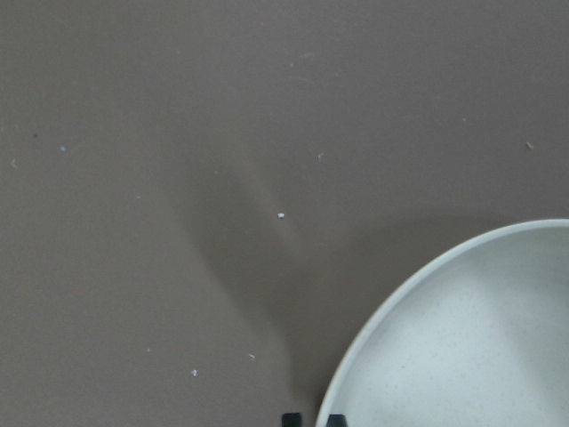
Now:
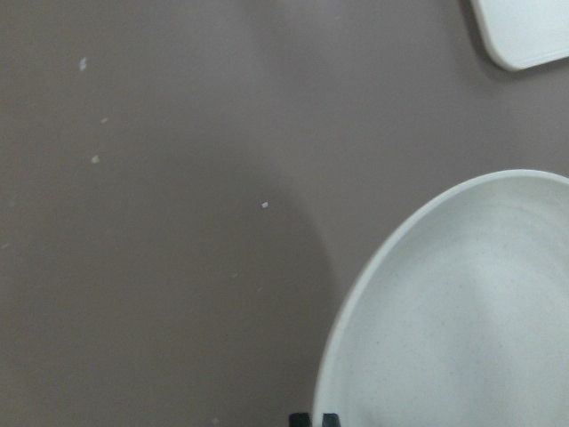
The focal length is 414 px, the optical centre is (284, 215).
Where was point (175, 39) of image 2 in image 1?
out of view
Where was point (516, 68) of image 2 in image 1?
out of view
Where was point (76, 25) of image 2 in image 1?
out of view
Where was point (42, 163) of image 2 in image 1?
out of view
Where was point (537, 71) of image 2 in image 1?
out of view
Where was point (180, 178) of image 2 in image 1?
out of view
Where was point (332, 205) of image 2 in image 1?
out of view
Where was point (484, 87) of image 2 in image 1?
out of view
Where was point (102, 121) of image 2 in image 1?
out of view
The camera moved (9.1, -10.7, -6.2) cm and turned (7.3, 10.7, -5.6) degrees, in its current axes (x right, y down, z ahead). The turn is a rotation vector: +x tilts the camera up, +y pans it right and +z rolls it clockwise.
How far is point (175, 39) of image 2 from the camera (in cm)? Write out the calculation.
Same point in image 1: out of view, so can't triangulate
Depth by eye ≈ 26.9 cm
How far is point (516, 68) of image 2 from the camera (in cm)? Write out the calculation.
Same point in image 1: out of view, so can't triangulate
Depth by eye ≈ 37.6 cm
